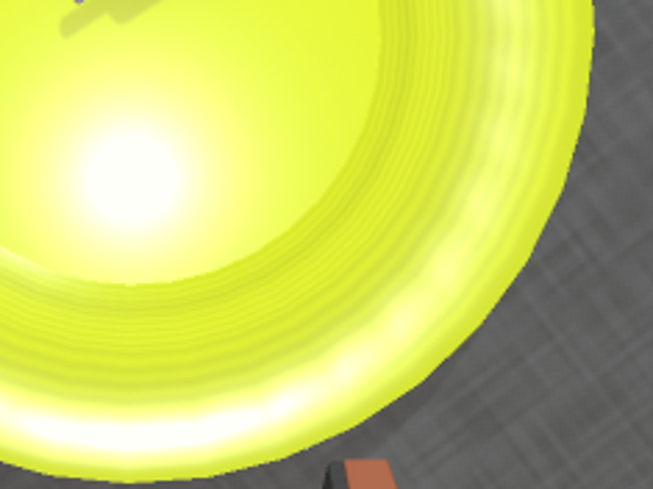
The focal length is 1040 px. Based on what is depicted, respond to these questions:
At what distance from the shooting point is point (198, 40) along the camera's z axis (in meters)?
0.213

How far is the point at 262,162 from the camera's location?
0.216 m

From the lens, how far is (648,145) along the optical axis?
0.771ft

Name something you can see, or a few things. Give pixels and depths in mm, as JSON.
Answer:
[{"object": "plate", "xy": [137, 134], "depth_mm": 211}]

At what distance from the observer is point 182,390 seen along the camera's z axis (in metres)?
0.207
